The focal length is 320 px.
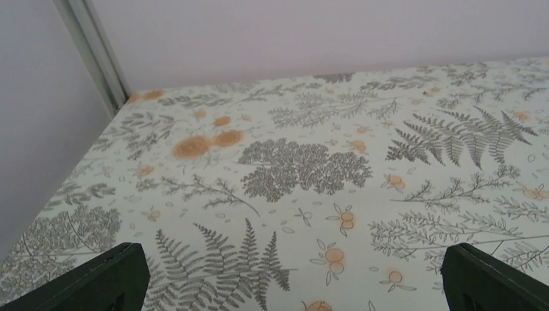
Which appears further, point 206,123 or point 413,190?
point 206,123

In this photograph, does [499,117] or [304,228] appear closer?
[304,228]

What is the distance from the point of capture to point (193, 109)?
1.364ft

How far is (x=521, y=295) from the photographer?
0.063 metres

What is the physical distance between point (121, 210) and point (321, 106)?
241mm

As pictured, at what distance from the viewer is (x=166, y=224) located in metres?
0.269

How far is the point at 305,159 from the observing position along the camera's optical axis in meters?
0.313

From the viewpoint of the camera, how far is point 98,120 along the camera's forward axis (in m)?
0.456

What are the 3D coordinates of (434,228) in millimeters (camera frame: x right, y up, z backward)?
(120, -55, -233)

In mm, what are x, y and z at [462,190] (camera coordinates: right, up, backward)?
(157, -29, -258)

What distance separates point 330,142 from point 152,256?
0.194 metres

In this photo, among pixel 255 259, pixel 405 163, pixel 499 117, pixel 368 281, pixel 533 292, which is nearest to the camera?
pixel 533 292

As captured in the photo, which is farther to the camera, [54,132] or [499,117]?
[54,132]

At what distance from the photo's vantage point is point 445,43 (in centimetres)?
42.7

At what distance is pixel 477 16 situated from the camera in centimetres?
40.3

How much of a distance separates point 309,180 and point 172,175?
134 mm

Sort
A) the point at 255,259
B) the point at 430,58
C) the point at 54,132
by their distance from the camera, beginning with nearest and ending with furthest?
1. the point at 255,259
2. the point at 54,132
3. the point at 430,58

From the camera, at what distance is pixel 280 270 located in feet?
0.732

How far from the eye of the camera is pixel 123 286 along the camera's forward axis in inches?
3.49

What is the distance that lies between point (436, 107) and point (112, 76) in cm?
44.2

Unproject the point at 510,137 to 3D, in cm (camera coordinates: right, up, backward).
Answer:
(23.4, 1.8, -30.2)

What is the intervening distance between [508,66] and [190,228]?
0.452m

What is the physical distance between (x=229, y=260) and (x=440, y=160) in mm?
208
